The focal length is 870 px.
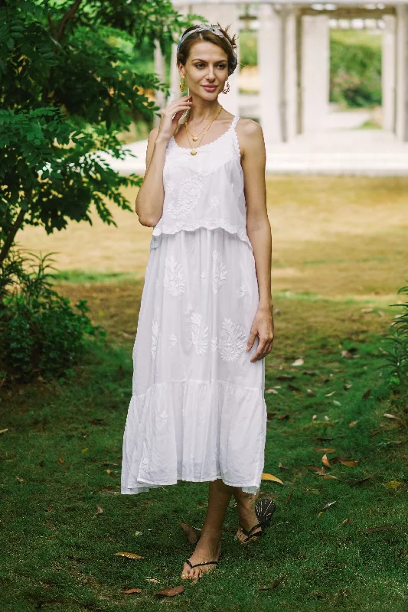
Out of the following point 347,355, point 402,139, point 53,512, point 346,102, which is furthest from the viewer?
point 346,102

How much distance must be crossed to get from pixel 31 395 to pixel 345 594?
3.03 m

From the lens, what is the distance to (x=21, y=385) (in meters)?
5.81

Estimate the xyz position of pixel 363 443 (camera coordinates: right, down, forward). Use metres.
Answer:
(0.89, 0.77, 4.87)

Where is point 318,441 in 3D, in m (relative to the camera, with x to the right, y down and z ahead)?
(0.66, 0.78, 5.04)

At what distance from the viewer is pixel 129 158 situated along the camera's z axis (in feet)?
59.4

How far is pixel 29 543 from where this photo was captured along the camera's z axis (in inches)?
148

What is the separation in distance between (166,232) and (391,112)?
74.3 feet

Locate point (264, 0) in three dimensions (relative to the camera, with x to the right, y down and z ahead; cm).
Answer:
(127, -642, 1834)

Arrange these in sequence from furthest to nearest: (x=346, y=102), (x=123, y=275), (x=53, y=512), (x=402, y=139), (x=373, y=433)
(x=346, y=102)
(x=402, y=139)
(x=123, y=275)
(x=373, y=433)
(x=53, y=512)

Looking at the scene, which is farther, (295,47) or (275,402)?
(295,47)

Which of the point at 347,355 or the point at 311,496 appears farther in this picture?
the point at 347,355

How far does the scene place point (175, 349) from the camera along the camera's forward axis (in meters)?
3.28

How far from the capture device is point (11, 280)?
6.11 meters

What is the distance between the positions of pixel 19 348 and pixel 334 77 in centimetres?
3643

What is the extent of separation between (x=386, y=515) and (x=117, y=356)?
9.88ft

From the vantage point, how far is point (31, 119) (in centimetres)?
489

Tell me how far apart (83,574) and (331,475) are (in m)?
1.51

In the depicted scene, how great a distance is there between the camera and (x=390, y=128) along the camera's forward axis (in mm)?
25125

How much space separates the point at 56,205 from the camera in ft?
18.9

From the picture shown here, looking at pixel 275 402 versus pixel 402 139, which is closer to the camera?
pixel 275 402

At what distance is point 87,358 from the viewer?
639 cm

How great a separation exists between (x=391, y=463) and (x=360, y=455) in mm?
224
